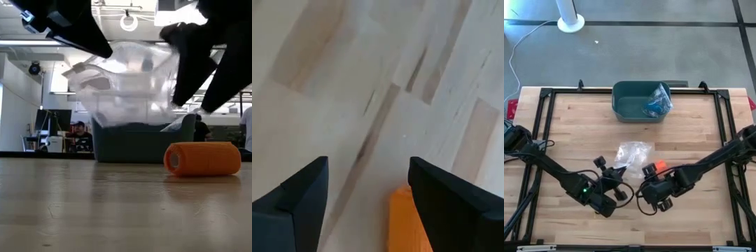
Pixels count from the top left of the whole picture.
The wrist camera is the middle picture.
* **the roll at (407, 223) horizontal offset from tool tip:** 3 centimetres right
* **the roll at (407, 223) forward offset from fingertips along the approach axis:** 3 centimetres
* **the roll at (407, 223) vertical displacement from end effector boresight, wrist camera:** 6 centimetres down
